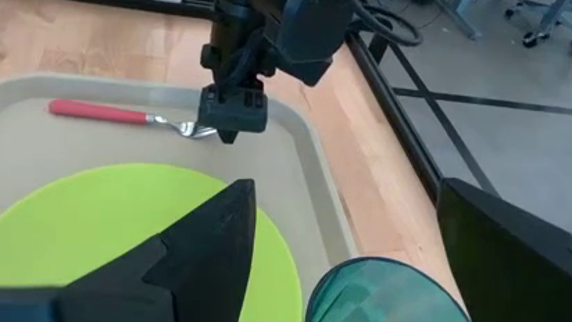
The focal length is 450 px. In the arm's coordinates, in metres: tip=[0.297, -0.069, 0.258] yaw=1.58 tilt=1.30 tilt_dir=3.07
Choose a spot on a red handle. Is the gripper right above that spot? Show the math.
Red handle: at (64, 107)
Going straight down, the gripper lands: below the image
Offset right in the image ≈ -0.196 m
Offset up in the image ≈ 0.296 m
Image right, in the arm's axes = (cos(yaw), sin(yaw)) = (cos(1.58), sin(1.58)) = (-0.009, 1.000)
Image up, in the arm's axes = (-sin(yaw), cos(yaw)) = (-1.000, -0.009)
Move = offset right × image right + offset up × image up = -0.196 × (-0.009, 1.000) + 0.296 × (-1.000, -0.009) = (-0.294, -0.199) m
Goal = tip + move = (0.297, -0.069) + (-0.294, -0.199) = (0.003, -0.268) m
Length of the move = √((-0.294)² + (-0.199)²) = 0.355 m
Lined up (within 0.02 m)? 0.355 ≥ 0.02, so no
